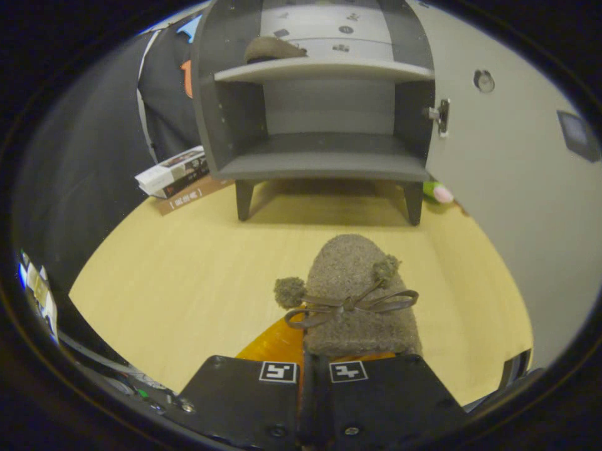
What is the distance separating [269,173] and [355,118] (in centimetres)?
32.2

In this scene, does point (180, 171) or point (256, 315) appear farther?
point (180, 171)

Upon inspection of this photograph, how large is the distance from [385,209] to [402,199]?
2.97 inches

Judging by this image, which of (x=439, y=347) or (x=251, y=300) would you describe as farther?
(x=251, y=300)

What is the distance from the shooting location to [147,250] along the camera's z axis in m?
0.341

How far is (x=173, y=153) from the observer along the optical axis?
75.2 centimetres

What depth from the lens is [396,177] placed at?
288 millimetres

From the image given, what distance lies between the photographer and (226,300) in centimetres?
24.7

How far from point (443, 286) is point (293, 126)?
535 mm

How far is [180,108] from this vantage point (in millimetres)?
603

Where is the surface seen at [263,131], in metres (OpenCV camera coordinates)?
(-0.102, -0.284, 0.471)

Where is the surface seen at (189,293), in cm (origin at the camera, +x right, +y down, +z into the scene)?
(-17.1, 11.7, 25.5)

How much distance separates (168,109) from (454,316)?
1.180 meters

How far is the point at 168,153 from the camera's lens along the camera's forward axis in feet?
2.472

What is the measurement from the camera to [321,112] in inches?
17.57

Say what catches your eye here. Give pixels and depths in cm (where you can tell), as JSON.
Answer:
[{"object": "fuzzy brown shoe", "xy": [358, 294]}, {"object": "pale wooden worktop", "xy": [173, 282], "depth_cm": 27.2}, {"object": "shoe cabinet", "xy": [320, 113], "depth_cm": 44.8}]

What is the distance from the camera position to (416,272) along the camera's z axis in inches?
10.42

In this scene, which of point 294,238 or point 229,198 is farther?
point 229,198
